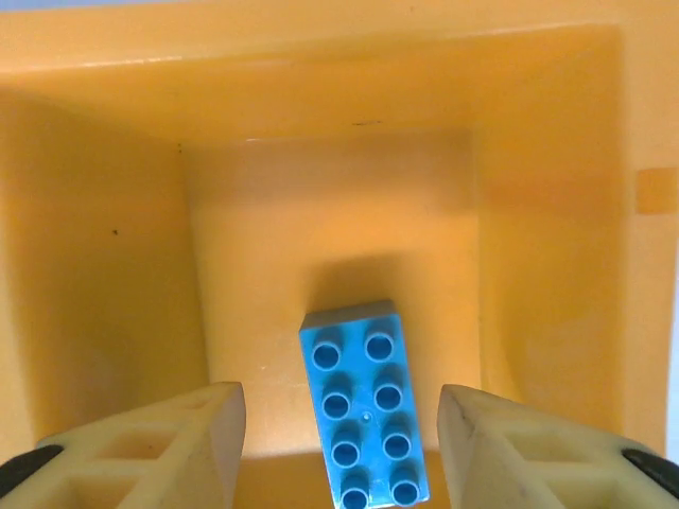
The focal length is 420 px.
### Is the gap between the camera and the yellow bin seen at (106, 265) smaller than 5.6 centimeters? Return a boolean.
False

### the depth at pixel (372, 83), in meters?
0.087

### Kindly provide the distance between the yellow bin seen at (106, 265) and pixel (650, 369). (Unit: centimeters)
11.2

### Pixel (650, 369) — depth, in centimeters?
7.3

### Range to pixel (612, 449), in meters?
0.064

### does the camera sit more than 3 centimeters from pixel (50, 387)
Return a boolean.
True

